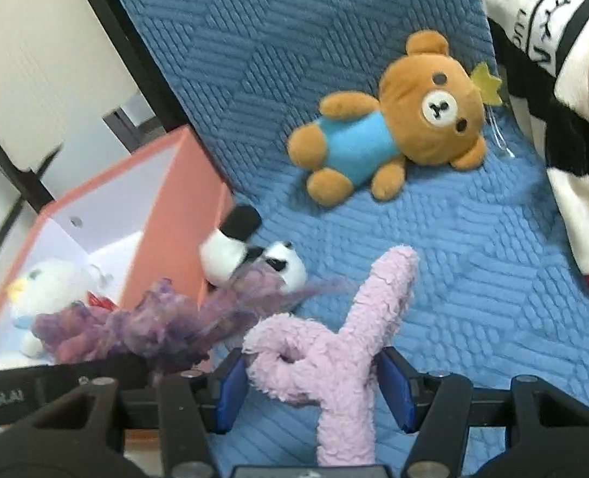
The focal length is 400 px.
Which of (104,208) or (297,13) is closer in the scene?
(297,13)

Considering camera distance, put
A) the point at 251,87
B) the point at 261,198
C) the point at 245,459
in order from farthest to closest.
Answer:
1. the point at 261,198
2. the point at 251,87
3. the point at 245,459

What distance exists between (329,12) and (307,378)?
357 millimetres

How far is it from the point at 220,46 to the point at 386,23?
0.561 feet

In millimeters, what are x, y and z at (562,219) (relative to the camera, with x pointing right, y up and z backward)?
(229, 20, -294)

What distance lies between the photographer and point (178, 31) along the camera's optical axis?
374 mm

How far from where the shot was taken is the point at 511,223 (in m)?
0.319

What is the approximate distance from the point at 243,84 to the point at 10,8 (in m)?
0.351

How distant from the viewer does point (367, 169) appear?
0.407 meters

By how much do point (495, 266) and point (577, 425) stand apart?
0.267 meters

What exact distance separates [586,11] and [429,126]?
19.0cm

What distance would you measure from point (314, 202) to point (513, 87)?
258 mm

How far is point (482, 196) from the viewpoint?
35.4 centimetres

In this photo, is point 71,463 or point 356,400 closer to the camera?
point 71,463

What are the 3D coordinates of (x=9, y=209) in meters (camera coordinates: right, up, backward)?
(-0.543, 0.063, -0.632)

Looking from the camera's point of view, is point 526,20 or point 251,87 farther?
point 251,87

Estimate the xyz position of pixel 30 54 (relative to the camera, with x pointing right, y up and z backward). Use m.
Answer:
(-0.357, 0.252, -0.418)

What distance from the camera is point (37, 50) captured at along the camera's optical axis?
0.414 meters

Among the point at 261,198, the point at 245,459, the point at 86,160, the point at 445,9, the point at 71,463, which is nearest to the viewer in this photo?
the point at 71,463

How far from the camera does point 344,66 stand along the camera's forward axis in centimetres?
39.9

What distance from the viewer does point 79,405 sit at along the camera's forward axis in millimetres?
79

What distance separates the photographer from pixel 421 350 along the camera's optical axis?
0.285 metres

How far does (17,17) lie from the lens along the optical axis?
37.7cm
